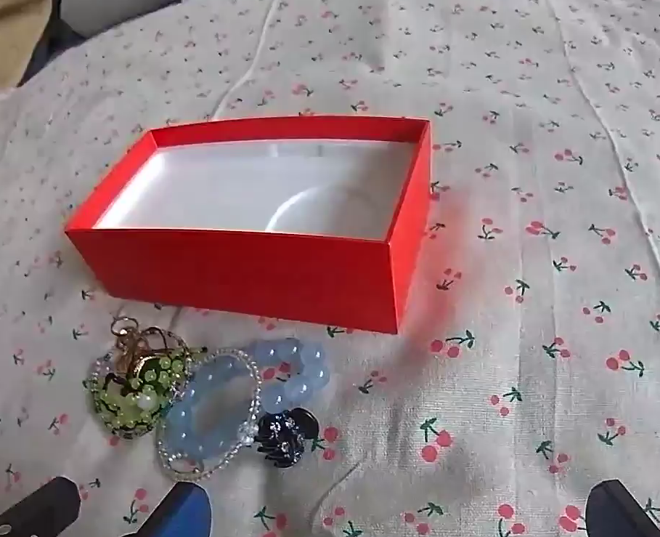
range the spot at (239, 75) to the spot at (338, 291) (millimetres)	314
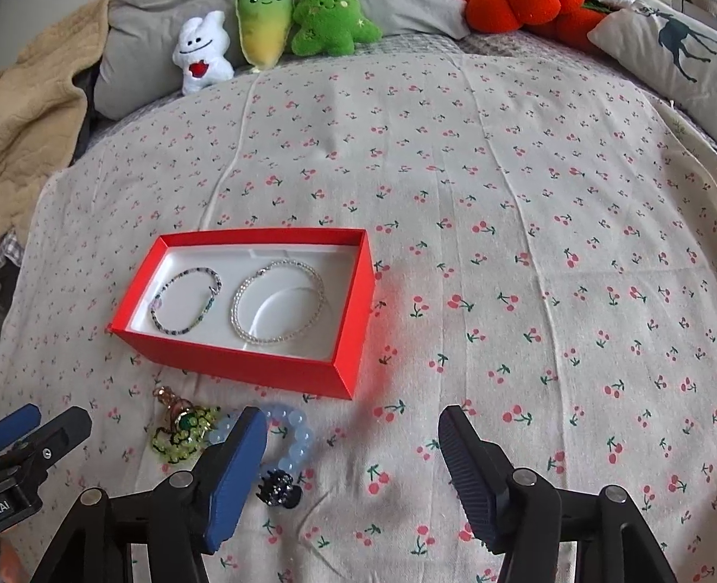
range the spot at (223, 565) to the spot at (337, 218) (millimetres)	284
